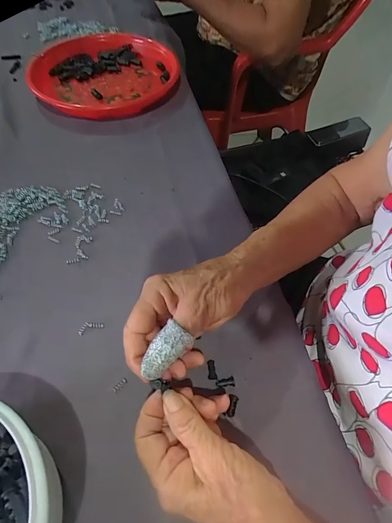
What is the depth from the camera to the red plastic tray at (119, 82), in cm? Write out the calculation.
Edges: (26, 76), (180, 76)
Real span across the line of sight ≈ 27.0 cm
Span in the image = 180 − 26 = 154 px
Focal length ≈ 320 px
Distance = focal length × real span / span in the image = 320 × 27.0 / 154 = 56.1 cm
